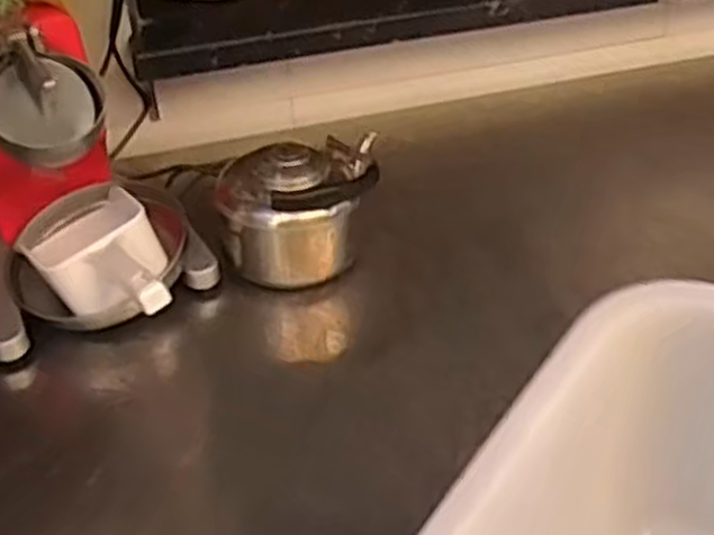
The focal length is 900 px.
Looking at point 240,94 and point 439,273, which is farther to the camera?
point 240,94

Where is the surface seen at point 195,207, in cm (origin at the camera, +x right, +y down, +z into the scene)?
(-22.0, -8.2, 122.2)

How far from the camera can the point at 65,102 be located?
2.954 ft

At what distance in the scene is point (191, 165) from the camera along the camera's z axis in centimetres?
121.7

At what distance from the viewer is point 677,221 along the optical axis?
111.4cm

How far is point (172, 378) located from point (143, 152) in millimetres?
413

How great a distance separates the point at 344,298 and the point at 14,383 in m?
0.359

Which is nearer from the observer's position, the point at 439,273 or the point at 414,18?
the point at 439,273

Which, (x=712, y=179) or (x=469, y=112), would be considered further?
(x=469, y=112)

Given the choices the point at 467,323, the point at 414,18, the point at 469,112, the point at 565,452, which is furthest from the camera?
the point at 469,112

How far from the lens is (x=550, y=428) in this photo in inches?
18.31

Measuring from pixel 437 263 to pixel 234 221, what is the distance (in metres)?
0.252

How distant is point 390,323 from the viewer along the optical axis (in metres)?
1.007

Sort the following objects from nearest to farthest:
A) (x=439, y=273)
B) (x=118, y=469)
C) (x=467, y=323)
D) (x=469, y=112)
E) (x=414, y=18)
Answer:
(x=118, y=469) → (x=467, y=323) → (x=439, y=273) → (x=414, y=18) → (x=469, y=112)

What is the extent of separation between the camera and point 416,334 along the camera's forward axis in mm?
929

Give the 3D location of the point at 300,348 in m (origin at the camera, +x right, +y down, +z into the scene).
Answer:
(-0.059, 0.086, 0.951)

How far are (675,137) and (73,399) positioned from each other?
0.915 metres

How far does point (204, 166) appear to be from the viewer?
1.235 m

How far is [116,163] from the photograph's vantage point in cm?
120.2

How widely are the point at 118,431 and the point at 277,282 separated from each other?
244 millimetres

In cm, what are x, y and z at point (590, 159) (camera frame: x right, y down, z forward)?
(32.5, -15.1, 125.6)

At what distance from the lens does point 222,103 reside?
4.105 feet

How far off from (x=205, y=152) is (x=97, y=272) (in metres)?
0.383
